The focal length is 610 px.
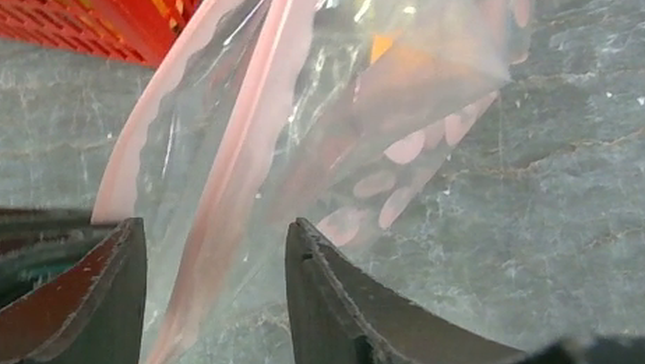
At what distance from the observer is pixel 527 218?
405mm

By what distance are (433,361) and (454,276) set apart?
1.110 ft

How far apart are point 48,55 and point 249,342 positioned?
0.274m

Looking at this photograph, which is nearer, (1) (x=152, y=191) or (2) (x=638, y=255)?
(1) (x=152, y=191)

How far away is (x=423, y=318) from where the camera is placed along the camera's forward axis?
0.090 metres

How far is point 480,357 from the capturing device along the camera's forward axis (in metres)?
0.075

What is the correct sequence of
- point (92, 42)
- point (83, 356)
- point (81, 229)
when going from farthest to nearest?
1. point (92, 42)
2. point (81, 229)
3. point (83, 356)

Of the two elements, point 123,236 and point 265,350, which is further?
point 265,350

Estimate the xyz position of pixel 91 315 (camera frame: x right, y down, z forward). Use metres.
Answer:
(-0.033, 0.019, 0.083)

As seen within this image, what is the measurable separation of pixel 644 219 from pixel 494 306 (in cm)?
10.3

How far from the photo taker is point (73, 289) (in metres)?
0.093

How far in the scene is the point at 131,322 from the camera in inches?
4.41

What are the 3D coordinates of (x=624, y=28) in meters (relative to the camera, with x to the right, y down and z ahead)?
(0.194, -0.101, 0.427)

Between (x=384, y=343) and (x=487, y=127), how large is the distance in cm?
36.1

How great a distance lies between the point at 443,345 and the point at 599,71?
15.38 inches

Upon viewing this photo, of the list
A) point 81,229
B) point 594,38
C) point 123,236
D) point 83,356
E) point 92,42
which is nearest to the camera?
point 83,356

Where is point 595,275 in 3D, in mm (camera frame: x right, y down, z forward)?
(161, 56, 396)

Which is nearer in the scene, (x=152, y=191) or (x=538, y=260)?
(x=152, y=191)

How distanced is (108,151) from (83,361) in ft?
1.258

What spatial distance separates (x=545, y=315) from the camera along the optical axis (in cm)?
39.2

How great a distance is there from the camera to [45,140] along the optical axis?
0.437m

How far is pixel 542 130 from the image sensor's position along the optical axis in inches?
16.40

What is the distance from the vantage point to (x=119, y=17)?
32.4 centimetres
